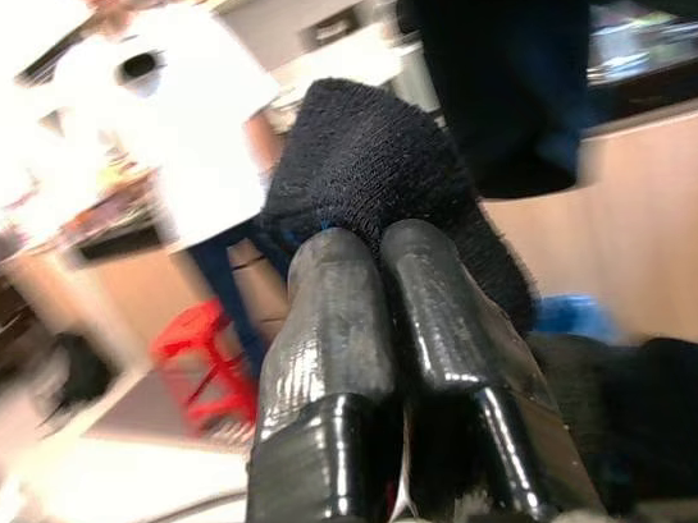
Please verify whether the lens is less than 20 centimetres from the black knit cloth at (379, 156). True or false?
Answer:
true
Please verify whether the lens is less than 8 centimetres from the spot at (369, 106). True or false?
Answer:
false
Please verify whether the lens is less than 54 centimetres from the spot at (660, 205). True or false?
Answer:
false
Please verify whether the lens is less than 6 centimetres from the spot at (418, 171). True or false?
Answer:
false
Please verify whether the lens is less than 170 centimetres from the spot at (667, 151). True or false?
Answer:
true
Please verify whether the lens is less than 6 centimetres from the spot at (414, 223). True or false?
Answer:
false
